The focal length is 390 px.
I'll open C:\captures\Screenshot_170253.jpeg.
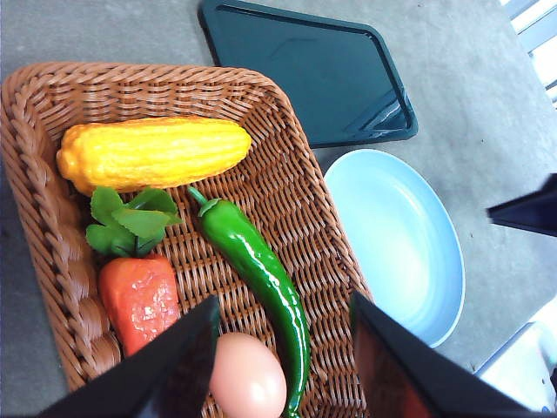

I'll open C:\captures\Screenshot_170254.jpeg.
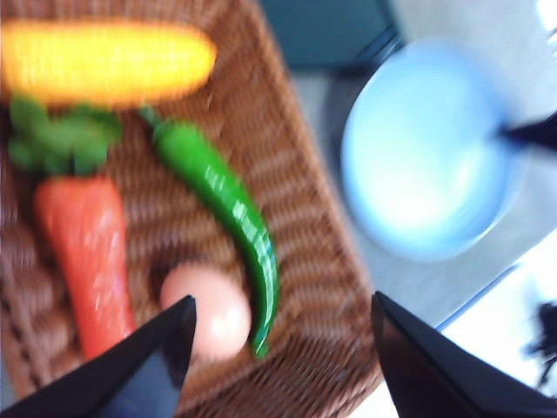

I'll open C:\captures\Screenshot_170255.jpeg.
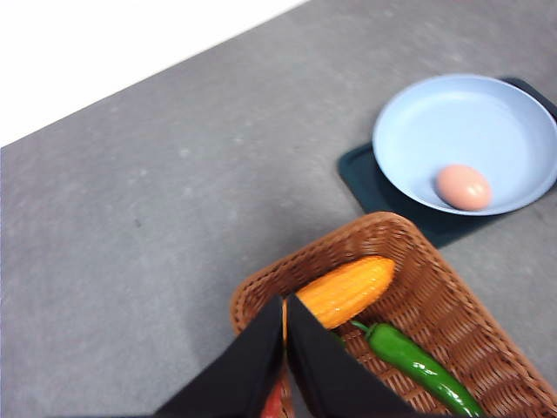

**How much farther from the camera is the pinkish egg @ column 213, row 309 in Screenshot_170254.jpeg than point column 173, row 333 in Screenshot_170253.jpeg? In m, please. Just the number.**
0.123

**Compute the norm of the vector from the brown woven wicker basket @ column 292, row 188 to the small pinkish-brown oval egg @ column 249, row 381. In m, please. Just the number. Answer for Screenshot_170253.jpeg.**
0.145

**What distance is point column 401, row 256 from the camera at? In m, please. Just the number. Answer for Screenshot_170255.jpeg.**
0.399

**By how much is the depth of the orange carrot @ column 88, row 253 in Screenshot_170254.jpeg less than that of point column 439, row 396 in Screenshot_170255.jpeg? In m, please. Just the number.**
0.133

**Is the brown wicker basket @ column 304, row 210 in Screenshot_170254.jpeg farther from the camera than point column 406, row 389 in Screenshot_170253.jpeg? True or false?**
true

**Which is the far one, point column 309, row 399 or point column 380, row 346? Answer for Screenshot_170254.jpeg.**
point column 309, row 399

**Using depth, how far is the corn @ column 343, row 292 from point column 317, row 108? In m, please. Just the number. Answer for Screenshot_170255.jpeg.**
0.308

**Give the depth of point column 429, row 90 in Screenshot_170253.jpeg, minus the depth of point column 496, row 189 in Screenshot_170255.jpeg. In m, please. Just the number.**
0.135

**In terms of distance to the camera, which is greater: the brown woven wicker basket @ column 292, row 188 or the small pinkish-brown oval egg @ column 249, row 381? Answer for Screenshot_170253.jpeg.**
brown woven wicker basket

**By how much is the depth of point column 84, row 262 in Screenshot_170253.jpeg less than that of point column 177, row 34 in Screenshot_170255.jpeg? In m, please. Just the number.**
0.447

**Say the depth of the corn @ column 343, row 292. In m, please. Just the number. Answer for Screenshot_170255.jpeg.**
0.370

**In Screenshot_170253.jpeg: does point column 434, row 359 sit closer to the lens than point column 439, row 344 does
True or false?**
true

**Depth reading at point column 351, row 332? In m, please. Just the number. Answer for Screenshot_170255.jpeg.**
0.393

